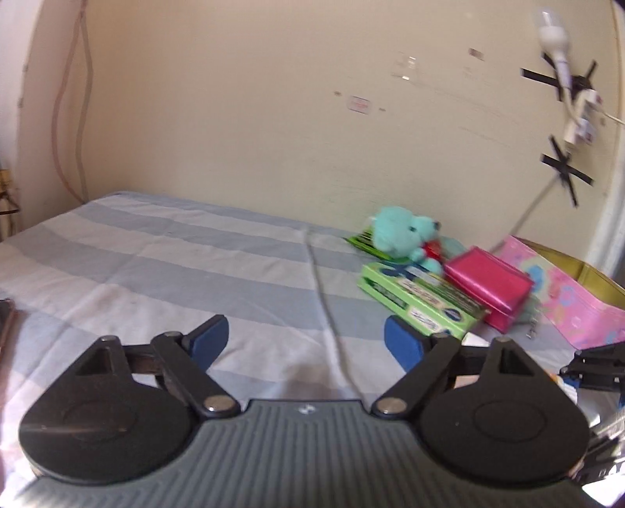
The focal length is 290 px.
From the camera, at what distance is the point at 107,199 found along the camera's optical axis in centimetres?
41.3

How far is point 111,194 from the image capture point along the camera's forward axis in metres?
0.437

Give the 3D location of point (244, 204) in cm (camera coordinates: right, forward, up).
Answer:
(-10.9, 50.9, 8.4)

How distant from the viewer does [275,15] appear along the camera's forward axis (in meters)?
0.368

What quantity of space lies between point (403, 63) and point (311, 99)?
0.577 feet

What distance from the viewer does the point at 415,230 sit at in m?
0.345

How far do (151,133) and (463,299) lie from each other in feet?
1.808

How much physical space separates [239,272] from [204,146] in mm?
286

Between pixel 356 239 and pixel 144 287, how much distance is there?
0.993 feet

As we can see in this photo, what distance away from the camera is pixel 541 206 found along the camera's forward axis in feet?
1.624

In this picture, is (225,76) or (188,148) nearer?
(225,76)

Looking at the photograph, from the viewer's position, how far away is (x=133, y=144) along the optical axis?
455 millimetres

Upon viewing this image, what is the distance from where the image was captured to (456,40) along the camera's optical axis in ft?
1.221

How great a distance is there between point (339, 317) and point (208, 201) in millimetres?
356

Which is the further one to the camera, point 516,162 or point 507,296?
point 516,162

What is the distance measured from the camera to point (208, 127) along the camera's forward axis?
1.481ft

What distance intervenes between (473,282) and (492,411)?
273 millimetres

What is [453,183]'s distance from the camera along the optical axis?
486 mm

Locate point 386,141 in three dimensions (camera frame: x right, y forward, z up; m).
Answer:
(0.139, 0.461, 0.188)

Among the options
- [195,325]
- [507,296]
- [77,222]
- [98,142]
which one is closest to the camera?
[195,325]

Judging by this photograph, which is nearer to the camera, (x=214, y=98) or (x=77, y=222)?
(x=77, y=222)

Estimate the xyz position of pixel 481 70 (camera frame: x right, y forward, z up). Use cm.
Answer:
(32.9, 39.2, 33.9)

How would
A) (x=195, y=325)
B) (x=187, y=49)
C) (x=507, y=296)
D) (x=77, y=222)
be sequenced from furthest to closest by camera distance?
(x=187, y=49) > (x=77, y=222) > (x=507, y=296) > (x=195, y=325)
